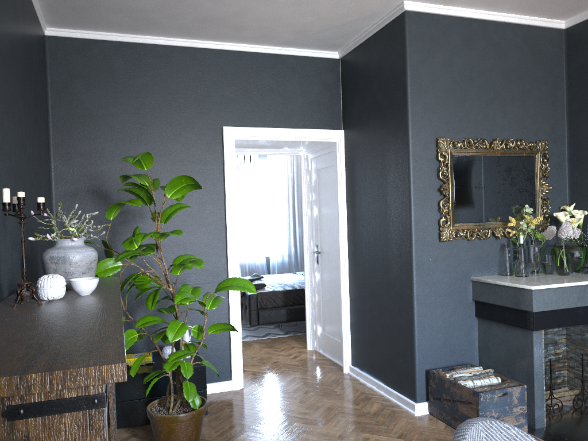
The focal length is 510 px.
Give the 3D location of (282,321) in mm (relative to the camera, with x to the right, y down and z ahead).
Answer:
(-148, 1174, 6412)

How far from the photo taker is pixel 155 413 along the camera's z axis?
10.4 feet

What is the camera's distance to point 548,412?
365 centimetres

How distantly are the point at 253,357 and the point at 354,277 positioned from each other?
1.58 m

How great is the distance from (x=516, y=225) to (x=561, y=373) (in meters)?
1.28

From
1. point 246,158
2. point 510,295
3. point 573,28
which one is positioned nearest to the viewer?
point 510,295

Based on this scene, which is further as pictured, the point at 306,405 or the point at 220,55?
the point at 220,55

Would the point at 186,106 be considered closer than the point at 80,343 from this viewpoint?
No

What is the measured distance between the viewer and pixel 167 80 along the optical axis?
13.9 ft

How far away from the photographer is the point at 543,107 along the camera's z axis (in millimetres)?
4120

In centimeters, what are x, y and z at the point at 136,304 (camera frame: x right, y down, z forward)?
(-129, 62, 417)

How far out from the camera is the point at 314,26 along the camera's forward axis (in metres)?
4.07

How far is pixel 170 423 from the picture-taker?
3060 mm

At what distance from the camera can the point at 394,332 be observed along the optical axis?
4001 millimetres

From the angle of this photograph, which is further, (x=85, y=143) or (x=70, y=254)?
(x=85, y=143)

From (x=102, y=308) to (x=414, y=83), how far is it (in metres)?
2.82

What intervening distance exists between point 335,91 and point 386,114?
914mm

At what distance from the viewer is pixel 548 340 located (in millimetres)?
4091

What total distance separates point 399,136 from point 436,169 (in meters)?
0.37

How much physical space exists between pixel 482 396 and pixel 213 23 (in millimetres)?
3291

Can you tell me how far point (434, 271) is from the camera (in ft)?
12.4

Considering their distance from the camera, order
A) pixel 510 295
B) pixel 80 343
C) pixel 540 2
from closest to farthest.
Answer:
pixel 80 343
pixel 510 295
pixel 540 2

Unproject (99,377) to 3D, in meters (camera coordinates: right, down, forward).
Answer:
(-0.40, 0.30, 1.04)
